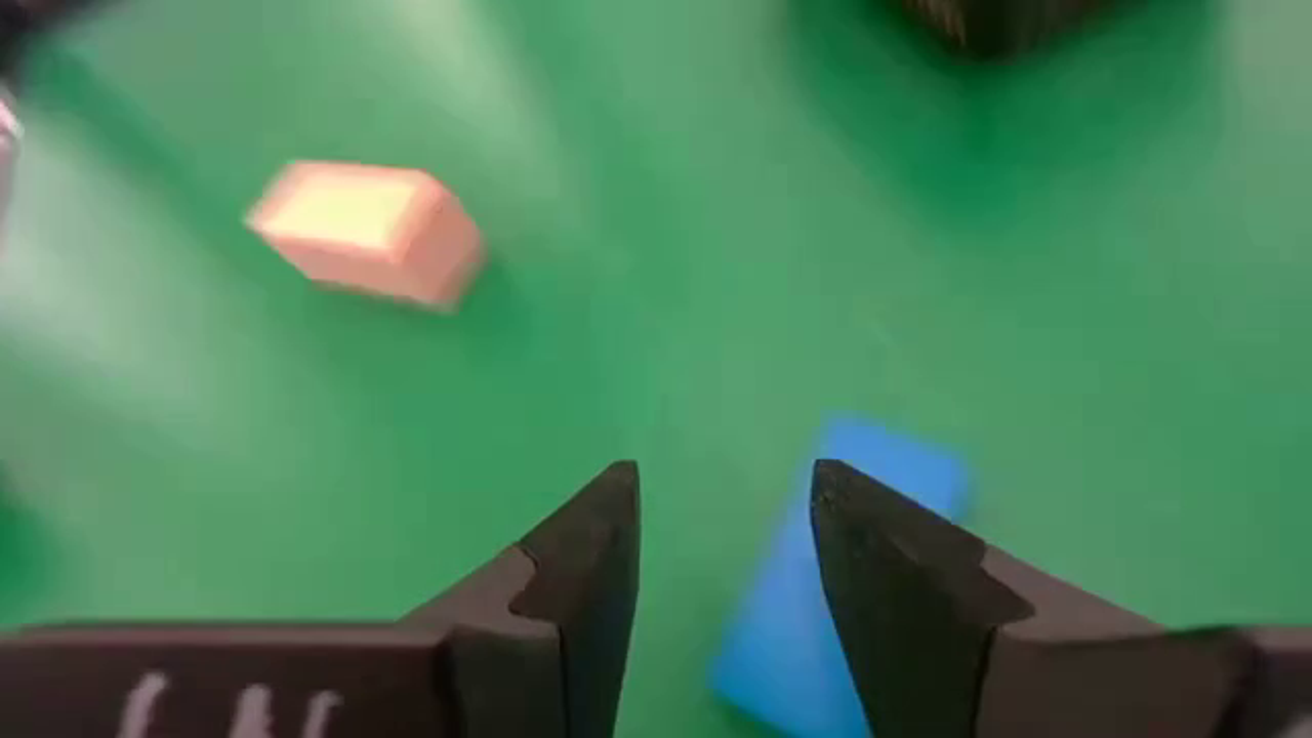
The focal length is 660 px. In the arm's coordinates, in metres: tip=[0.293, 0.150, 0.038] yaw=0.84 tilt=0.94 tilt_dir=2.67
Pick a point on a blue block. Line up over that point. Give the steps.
Blue block: pixel (782, 675)
Where the gripper would land: (762, 538)
Offset right in the image ≈ 0.002 m
Offset up in the image ≈ -0.026 m
Image right, in the arm's axes = (cos(yaw), sin(yaw)) = (cos(0.84), sin(0.84)) = (0.667, 0.745)
Image up, in the arm's axes = (-sin(yaw), cos(yaw)) = (-0.745, 0.667)
Move = offset right × image right + offset up × image up = 0.002 × (0.667, 0.745) + (-0.026) × (-0.745, 0.667) = (0.021, -0.016) m
New position = tip + move = (0.293, 0.150) + (0.021, -0.016) = (0.314, 0.134) m
Distance to move = √(0.021² + (-0.016)²) = 0.026 m
Lined up before moving (within 0.02 m)? 0.026 ≥ 0.02, so no
